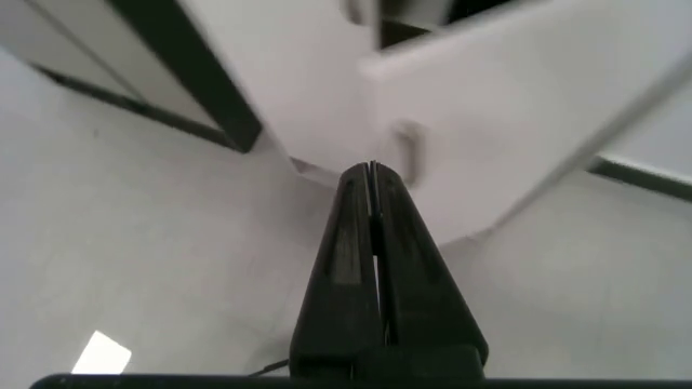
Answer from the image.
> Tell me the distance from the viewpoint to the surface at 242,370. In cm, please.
96.5
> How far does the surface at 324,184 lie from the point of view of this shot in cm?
103.4
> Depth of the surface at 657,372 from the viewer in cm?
77.6
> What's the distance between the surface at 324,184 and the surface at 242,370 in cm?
56.1
